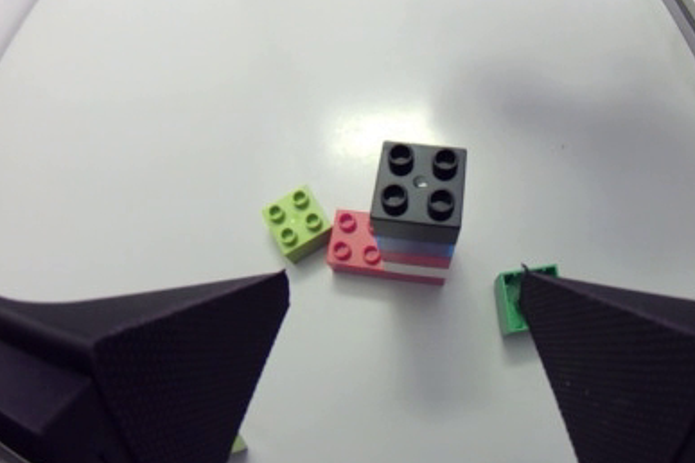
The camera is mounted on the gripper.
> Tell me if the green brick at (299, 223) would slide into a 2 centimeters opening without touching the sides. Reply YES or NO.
NO
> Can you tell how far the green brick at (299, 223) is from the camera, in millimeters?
219 millimeters
